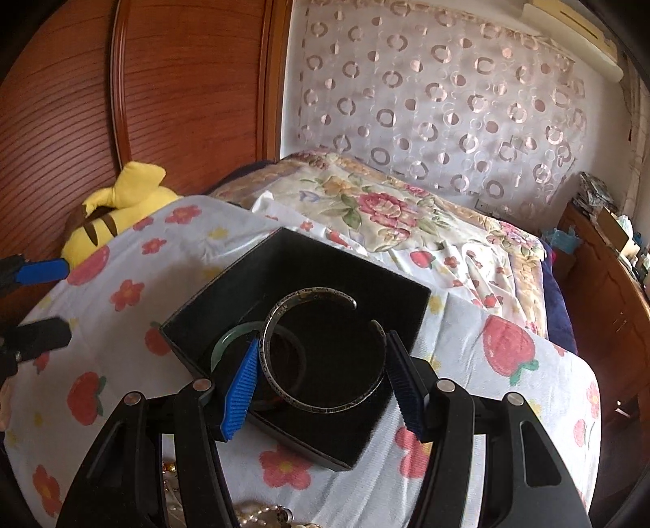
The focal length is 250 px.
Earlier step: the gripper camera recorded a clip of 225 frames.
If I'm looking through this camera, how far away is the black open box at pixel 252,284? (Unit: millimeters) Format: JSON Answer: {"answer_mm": 189}
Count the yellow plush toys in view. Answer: One.
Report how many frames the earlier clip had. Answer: The earlier clip had 225 frames.
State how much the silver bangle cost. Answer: Can't tell from the photo.
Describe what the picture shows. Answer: Black gripper jaws with blue pads reach toward an open black box holding bangles on a strawberry-and-flower-print cloth, with a floral-covered bed, a yellow plush toy and a patterned curtain behind.
